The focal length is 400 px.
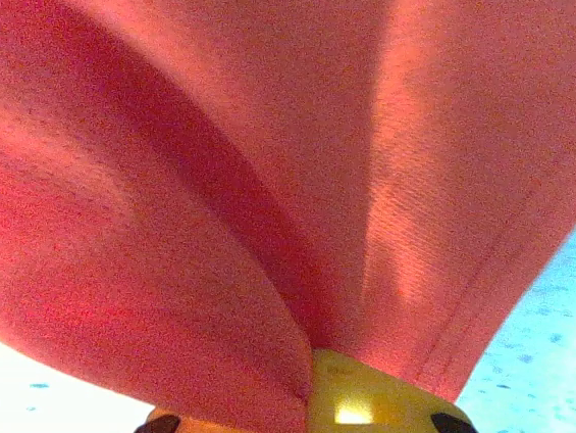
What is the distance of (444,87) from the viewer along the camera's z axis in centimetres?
8.9

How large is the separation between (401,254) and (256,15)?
0.212 ft

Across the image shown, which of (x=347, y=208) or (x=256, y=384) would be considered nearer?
(x=256, y=384)

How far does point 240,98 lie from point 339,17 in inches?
1.04

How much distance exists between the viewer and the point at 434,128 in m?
0.09

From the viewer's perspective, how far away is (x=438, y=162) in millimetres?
95

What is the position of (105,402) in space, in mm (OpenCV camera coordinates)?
(-52, 53, 114)

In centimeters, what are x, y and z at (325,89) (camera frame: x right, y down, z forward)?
(0.8, -2.8, 8.7)

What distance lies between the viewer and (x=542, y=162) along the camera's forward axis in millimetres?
95

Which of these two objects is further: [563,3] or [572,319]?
[572,319]

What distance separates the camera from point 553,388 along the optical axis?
0.401 ft

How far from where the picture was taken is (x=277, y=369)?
0.08 m

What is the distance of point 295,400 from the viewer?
2.64 inches

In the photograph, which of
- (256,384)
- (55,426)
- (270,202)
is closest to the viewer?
(256,384)

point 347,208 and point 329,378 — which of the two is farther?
point 347,208

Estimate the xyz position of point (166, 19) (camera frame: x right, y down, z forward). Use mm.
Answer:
(-24, -38, 78)

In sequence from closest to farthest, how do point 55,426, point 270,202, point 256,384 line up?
point 256,384
point 270,202
point 55,426

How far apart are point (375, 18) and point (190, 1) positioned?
0.122 feet

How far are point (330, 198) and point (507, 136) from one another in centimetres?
4.4

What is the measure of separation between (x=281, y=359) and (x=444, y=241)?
0.167 feet

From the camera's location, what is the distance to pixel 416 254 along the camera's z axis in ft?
0.33

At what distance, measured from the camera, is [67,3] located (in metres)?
0.07

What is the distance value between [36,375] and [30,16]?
90 mm
